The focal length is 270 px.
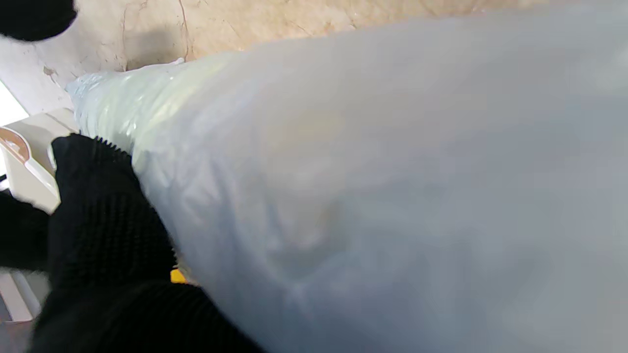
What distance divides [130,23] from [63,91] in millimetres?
288

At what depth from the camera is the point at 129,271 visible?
6.0cm

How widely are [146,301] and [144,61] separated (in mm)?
210

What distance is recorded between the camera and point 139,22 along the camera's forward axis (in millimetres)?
176

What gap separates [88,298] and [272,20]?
12.0 cm

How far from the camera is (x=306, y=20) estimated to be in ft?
0.362

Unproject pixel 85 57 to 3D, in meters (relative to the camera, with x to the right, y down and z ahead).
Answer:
(-0.218, -0.125, 0.259)

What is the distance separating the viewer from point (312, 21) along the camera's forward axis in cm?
10.9

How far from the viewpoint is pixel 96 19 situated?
20.6cm

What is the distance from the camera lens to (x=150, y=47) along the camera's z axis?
0.610 ft

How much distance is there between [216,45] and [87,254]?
0.130m

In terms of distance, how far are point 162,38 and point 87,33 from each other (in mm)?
117

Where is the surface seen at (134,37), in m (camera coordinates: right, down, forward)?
(-0.124, -0.106, 0.190)

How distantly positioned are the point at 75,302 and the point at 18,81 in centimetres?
71.9

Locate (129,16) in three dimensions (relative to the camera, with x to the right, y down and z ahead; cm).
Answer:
(-12.0, -11.4, 17.9)

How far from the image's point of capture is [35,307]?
20.54 inches

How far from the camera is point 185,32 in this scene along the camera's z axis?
0.513 ft

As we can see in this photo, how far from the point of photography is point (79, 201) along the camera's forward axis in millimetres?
67
